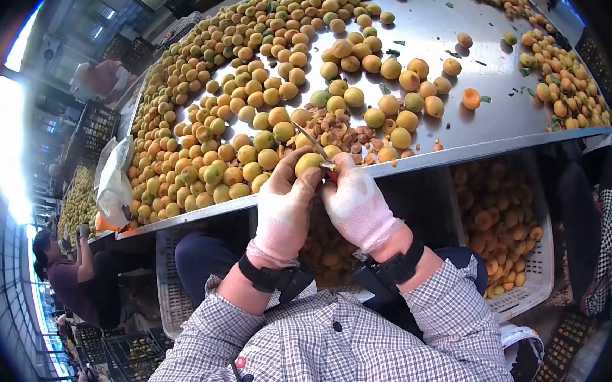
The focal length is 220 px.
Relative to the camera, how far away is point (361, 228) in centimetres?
25.0

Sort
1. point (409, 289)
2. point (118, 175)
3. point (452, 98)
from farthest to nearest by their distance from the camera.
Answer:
1. point (118, 175)
2. point (452, 98)
3. point (409, 289)

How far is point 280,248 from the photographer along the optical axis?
0.854 feet

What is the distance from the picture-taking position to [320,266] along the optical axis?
26.14 inches

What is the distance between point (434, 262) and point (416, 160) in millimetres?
183

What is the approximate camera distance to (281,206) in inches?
10.15

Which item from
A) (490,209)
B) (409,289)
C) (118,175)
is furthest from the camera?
(118,175)

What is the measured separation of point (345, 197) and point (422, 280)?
142 mm

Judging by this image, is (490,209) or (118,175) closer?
(490,209)

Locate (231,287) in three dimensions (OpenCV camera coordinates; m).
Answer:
(-0.102, 0.130, 0.261)

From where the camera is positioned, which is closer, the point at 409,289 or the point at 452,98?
the point at 409,289

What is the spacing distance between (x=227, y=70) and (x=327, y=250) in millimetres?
753

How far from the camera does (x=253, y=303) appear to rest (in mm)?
269

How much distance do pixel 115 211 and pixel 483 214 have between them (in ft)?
4.074

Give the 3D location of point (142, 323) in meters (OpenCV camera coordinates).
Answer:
(-1.261, 0.992, 1.065)

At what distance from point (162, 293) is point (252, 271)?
30.96 inches

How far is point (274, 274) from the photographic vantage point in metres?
0.271

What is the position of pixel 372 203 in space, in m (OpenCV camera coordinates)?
(0.079, 0.014, 0.250)

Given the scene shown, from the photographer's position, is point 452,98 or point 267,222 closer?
point 267,222

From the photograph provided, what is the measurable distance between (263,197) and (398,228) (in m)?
0.172

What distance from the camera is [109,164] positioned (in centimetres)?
53.8

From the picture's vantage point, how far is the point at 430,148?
0.376 meters

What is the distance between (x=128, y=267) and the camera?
880mm
